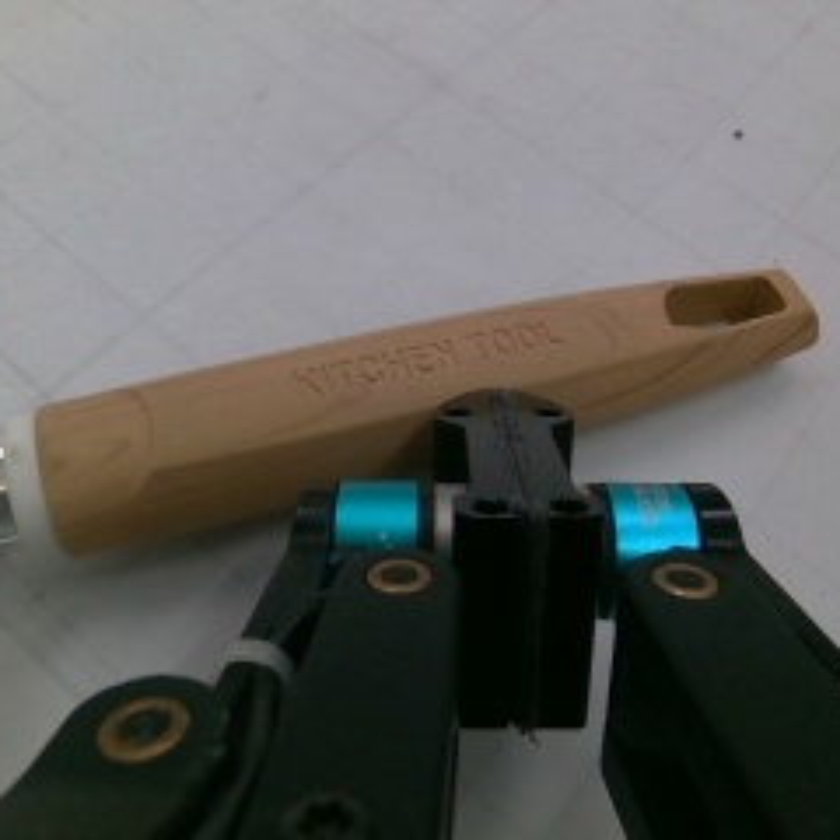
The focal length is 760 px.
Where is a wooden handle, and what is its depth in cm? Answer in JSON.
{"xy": [418, 407], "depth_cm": 9.3}
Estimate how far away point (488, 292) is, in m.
0.134
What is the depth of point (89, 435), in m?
0.097
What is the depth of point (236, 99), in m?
0.148
